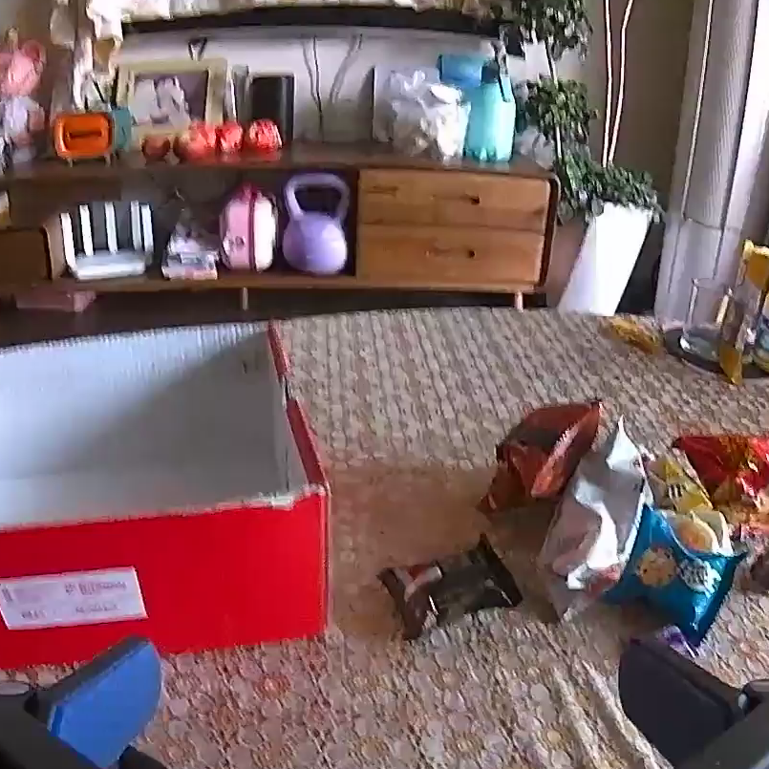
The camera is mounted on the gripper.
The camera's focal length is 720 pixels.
If the blue cookie packet at <682, 583> and the black snack packet at <454, 587> were both pushed leftward across the camera's view, which of the black snack packet at <454, 587> or the blue cookie packet at <682, 583> would be in the lead? Format: JSON -> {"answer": "the black snack packet"}
For a vector drawn from the black snack packet at <454, 587> to the blue cookie packet at <682, 583> in image coordinates, does its horizontal component point right or left? Format: JSON -> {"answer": "right"}
Suppose you trimmed away the left half of the picture. Would most of the red-orange snack bag at <549, 440> remain? Format: JSON -> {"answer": "yes"}
